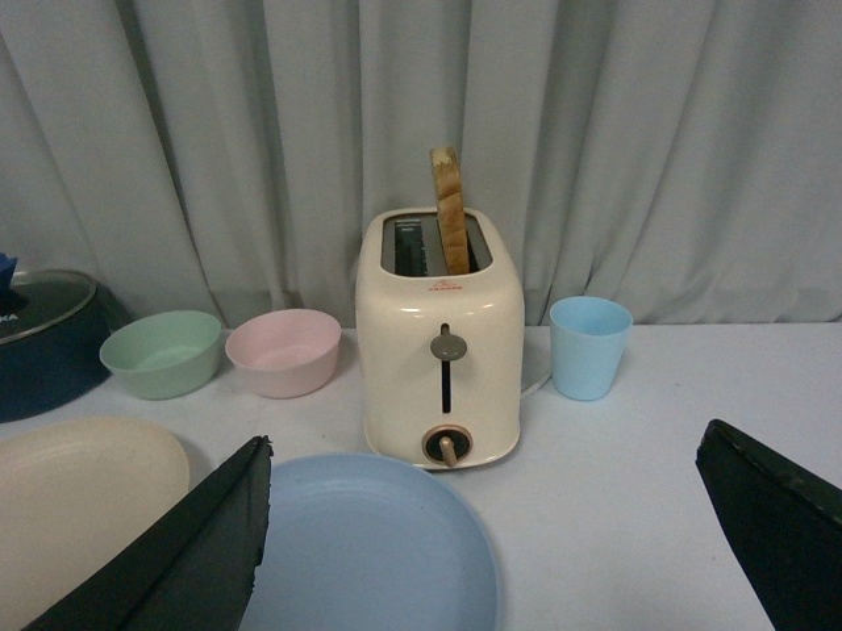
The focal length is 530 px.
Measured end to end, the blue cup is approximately 4 inches.
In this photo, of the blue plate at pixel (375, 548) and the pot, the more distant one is the pot.
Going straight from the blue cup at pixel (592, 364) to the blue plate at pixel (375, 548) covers 10 inches.
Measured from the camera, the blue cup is 19 inches away.
